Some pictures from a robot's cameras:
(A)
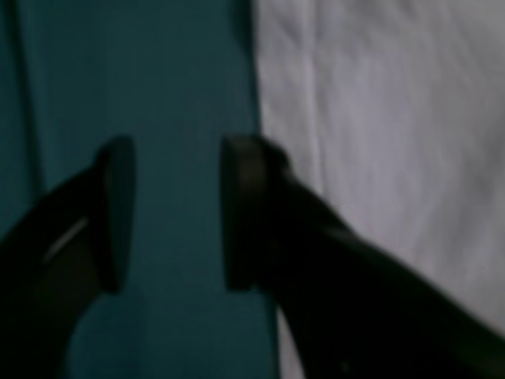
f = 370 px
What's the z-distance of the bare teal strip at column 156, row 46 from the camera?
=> 188 millimeters
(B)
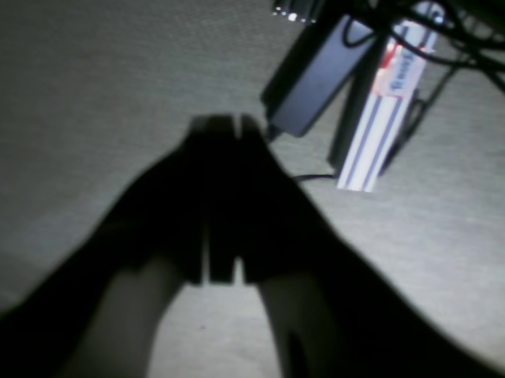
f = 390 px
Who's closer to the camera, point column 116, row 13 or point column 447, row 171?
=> point column 116, row 13
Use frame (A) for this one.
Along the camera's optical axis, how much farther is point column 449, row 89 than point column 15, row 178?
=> 59 millimeters
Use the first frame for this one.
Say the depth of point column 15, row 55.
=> 168 millimeters
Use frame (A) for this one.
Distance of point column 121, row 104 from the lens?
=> 183 millimeters
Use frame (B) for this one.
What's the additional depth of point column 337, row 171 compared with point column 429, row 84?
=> 117 millimeters
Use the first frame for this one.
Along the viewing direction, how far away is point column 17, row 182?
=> 167 millimeters
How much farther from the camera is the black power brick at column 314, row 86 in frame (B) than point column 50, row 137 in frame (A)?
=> 460 millimeters
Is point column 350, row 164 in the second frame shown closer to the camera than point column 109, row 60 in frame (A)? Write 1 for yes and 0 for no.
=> 0
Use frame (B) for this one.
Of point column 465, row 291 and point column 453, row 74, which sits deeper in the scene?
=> point column 465, row 291
